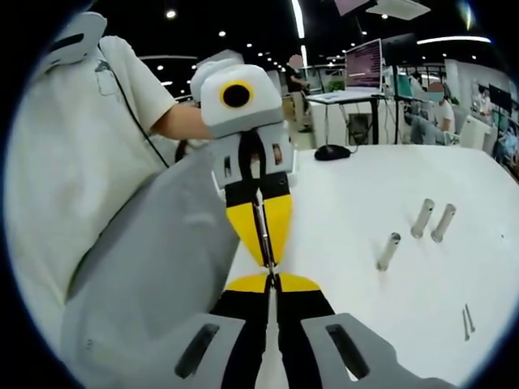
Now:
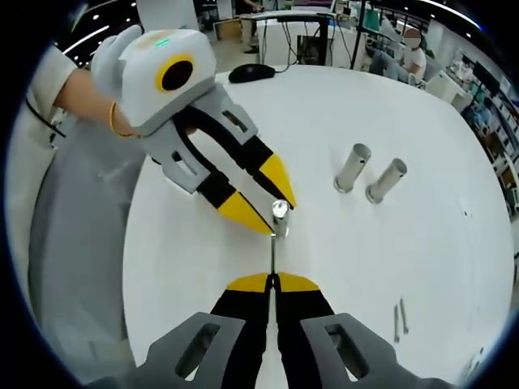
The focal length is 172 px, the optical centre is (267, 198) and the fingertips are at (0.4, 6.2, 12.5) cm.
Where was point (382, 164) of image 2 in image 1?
[438, 214]
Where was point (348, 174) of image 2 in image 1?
[420, 223]
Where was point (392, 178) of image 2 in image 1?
[447, 220]
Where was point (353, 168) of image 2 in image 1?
[424, 217]
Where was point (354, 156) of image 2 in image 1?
[425, 206]
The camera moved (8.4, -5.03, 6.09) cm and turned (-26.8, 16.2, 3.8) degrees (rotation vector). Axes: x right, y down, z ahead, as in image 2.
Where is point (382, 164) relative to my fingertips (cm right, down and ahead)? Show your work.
Match in image 1: (438, 214)
Lens distortion: too large to triangulate
Depth ≈ 20.7 cm
Right of the camera ≈ 16.6 cm
Down from the camera ≈ -5.0 cm
From the fingertips = (right, down, depth) - fingertips = (16.6, -5.0, 20.7) - (0.4, 6.2, 12.5) = (16.2, -11.2, 8.2) cm
Between the fingers? no
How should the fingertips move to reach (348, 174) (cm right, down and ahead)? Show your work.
Match in image 1: (420, 223)
Lens distortion: too large to triangulate
Depth ≈ 16.5 cm
Right of the camera ≈ 8.4 cm
Down from the camera ≈ -2.5 cm
From the fingertips = (right, down, depth) - fingertips = (8.4, -2.5, 16.5) - (0.4, 6.2, 12.5) = (8.0, -8.7, 4.0) cm
Between the fingers? no
